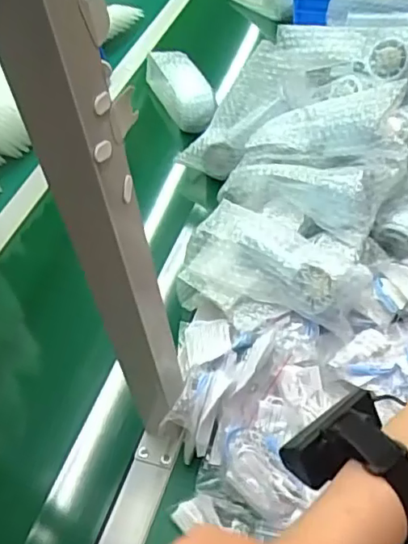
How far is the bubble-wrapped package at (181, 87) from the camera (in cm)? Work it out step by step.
Opposite edges: (150, 51), (205, 129)
Real size ≈ 16.4 cm
Size in the image = sqrt((205 - 150)^2 + (129 - 51)^2) = 95 px
Focal length ≈ 570 px
Distance = focal length * real size / size in the image = 570 * 16.4 / 95 = 98.4 cm
